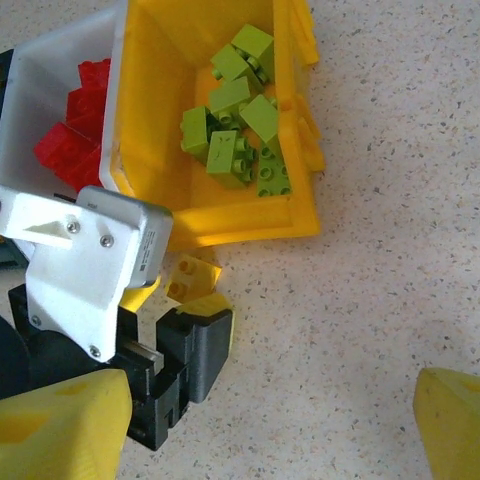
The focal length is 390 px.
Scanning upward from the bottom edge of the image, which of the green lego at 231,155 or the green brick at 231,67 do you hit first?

the green lego

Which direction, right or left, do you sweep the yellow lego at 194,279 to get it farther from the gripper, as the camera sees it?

left

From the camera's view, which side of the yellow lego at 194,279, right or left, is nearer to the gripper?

right

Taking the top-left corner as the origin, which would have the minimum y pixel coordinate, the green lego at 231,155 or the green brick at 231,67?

the green brick

